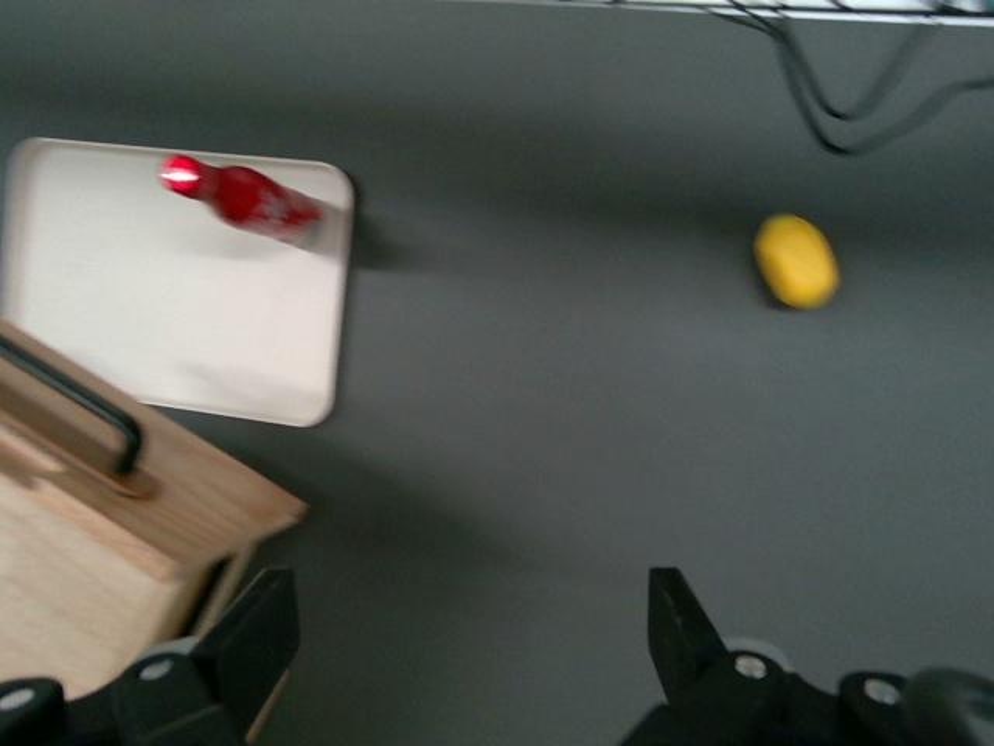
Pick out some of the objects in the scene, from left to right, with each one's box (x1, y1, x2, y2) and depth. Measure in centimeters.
- white tray: [2, 138, 354, 426]; 63.4 cm
- red bottle: [160, 155, 321, 246]; 48.6 cm
- yellow lemon: [755, 214, 840, 309]; 51.7 cm

